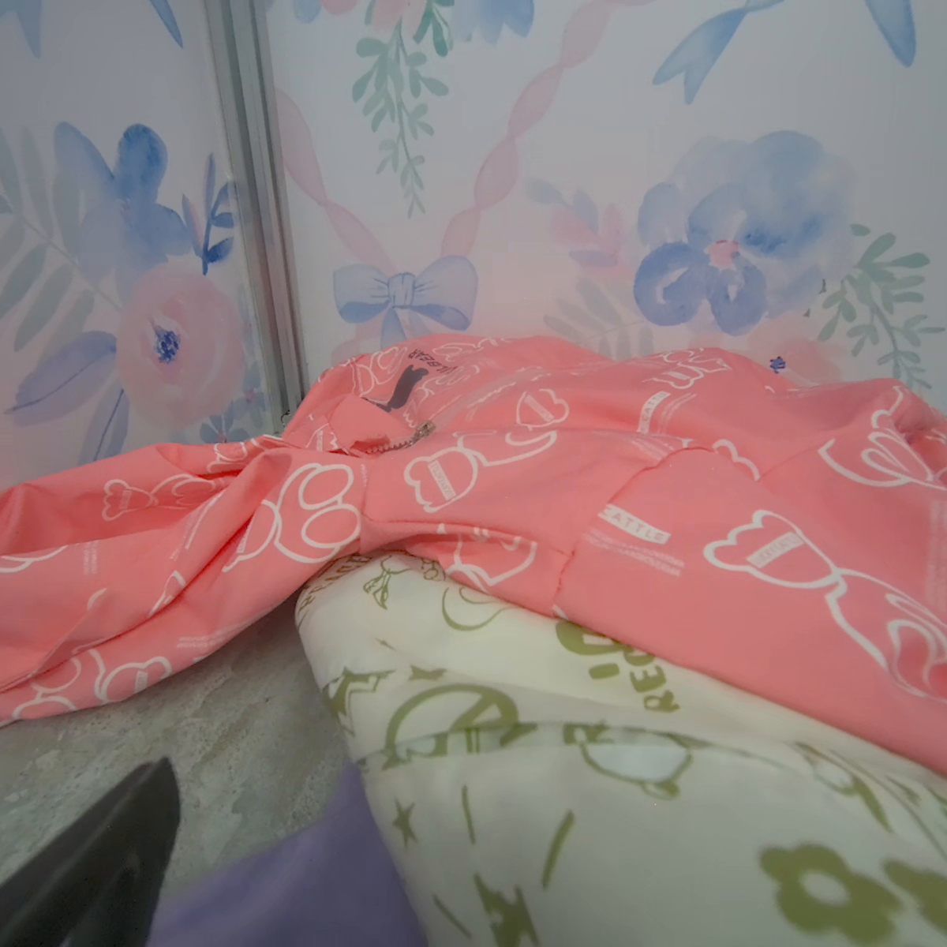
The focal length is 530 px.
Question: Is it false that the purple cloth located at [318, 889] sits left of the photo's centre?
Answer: no

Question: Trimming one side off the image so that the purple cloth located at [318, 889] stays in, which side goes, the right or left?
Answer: right

